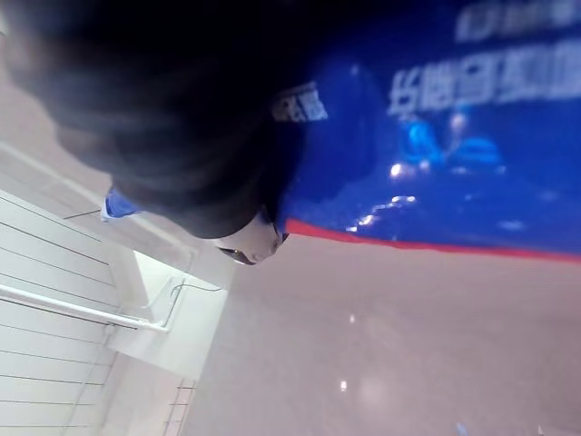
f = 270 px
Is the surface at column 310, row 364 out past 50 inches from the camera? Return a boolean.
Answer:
False
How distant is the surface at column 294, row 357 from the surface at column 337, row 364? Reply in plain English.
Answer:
Measured point to point, the surface at column 337, row 364 and the surface at column 294, row 357 are 6.5 inches apart.
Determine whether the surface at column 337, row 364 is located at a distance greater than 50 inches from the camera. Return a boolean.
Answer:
False
